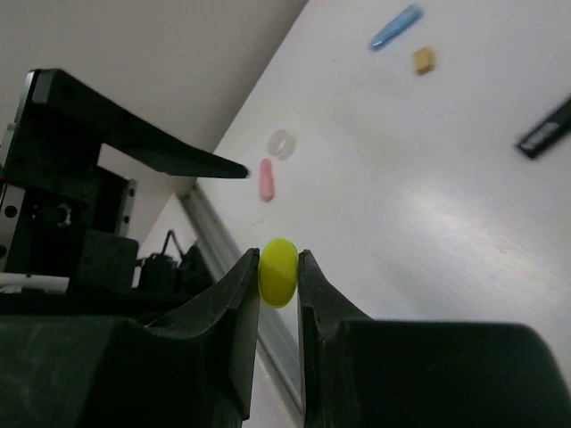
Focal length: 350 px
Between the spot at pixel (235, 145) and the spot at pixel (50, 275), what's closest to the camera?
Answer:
the spot at pixel (50, 275)
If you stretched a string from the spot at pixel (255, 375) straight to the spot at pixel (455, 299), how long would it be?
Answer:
about 37.7 cm
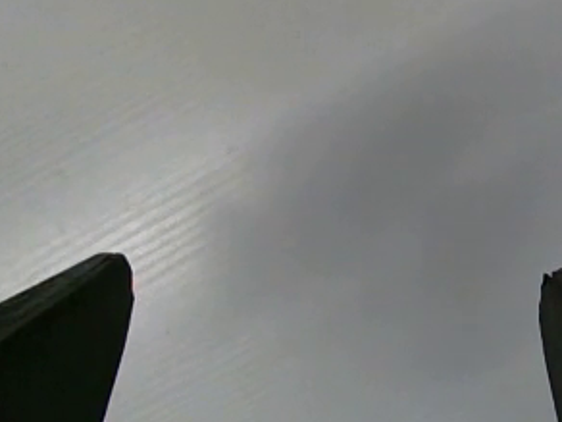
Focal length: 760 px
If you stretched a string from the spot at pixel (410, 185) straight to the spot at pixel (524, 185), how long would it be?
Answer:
about 5.6 cm
